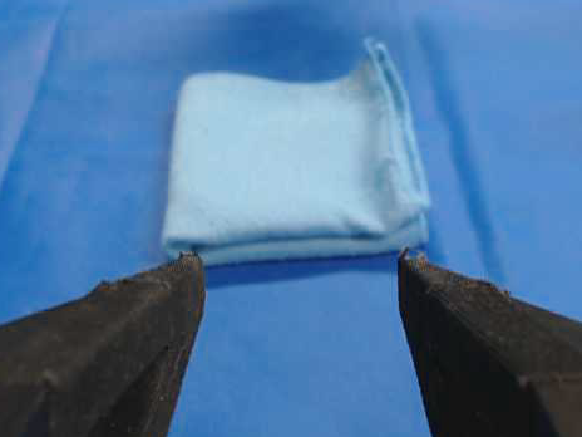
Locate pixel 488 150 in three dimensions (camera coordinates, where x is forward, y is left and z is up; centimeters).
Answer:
(47.0, -11.6, 4.0)

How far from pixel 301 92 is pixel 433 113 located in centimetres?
8.5

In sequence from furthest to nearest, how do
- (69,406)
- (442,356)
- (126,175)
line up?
(126,175) > (442,356) > (69,406)

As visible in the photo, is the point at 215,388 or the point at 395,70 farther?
the point at 395,70

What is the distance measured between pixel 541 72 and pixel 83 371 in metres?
0.481

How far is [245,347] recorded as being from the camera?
0.386 meters

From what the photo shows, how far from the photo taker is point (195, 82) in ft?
1.709

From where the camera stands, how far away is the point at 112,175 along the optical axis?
1.580 ft

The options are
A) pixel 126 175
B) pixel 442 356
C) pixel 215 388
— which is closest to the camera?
pixel 442 356

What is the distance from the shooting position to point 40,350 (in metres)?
0.103

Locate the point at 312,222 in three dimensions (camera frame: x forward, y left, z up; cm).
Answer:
(41.9, -1.2, -0.2)

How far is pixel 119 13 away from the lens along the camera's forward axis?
628 millimetres

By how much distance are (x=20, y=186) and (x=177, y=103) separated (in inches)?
4.39

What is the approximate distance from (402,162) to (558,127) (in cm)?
10.9

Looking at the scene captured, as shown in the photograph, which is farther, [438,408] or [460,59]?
[460,59]

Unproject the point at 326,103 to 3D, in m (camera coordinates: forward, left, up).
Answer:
(0.504, -0.022, 0.072)

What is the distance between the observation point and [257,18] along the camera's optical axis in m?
0.605

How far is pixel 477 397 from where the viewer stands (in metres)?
0.112

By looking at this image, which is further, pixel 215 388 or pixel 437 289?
pixel 215 388

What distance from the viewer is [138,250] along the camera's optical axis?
1.419 ft

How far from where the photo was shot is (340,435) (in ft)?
1.136

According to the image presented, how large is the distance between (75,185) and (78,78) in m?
0.119

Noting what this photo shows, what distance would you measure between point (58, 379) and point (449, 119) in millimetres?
427
